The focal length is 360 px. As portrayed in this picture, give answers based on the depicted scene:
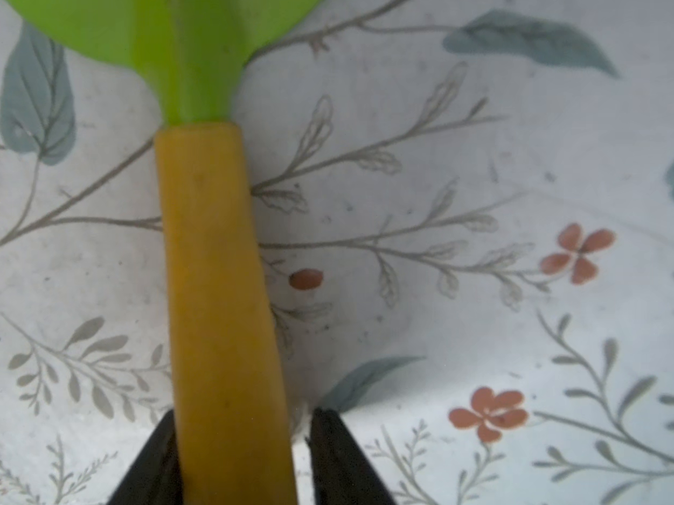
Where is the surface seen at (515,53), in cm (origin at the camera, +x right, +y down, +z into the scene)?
(3.6, -3.9, 8.3)

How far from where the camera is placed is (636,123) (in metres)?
0.093

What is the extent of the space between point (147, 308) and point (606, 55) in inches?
4.55

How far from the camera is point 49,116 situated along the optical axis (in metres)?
0.066

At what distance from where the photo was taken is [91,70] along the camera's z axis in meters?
0.065

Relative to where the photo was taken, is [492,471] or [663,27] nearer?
[663,27]

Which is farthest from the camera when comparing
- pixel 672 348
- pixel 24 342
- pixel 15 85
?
pixel 672 348

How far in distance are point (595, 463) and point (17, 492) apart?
0.181 m

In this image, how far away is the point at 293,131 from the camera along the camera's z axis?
0.080 metres

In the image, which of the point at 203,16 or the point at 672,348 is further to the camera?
the point at 672,348

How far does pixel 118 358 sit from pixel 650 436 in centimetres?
15.4

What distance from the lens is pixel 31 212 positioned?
7.3 cm

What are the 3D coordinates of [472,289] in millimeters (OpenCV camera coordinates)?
(33, 8, 103)

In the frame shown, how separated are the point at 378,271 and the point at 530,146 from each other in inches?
1.66

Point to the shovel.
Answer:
(212, 252)

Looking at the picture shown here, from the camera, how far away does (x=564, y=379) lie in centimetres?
12.0

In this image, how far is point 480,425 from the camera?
0.121 meters

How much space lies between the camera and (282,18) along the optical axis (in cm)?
6.8
